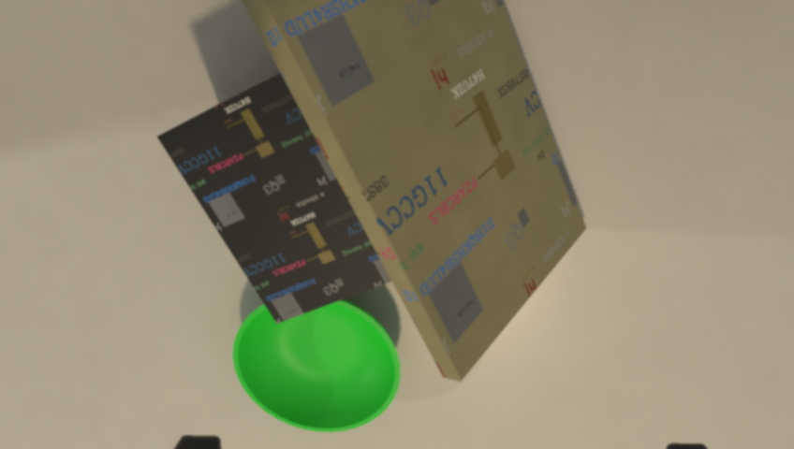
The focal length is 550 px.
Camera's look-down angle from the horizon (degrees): 65 deg
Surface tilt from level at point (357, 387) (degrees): 40 deg
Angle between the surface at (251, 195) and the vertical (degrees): 90 deg
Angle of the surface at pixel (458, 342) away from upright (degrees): 39 deg
